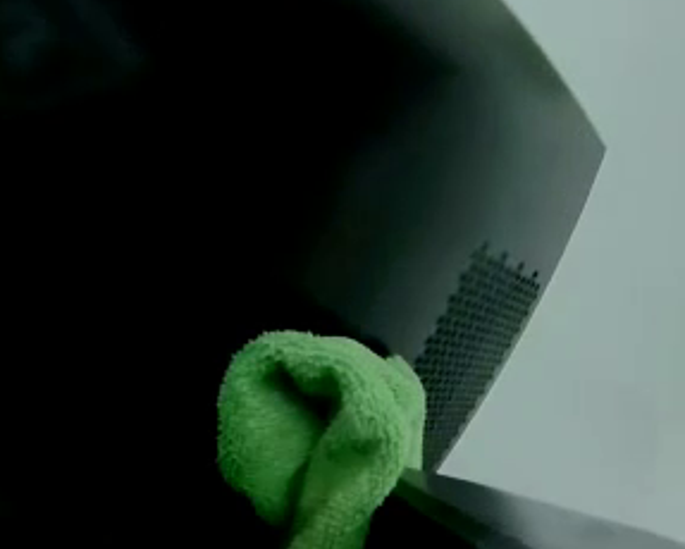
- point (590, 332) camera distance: 0.34 meters.
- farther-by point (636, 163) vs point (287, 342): 0.26 meters.
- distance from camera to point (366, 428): 0.07 meters.
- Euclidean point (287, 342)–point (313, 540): 0.04 meters.
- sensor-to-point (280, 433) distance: 0.08 meters.
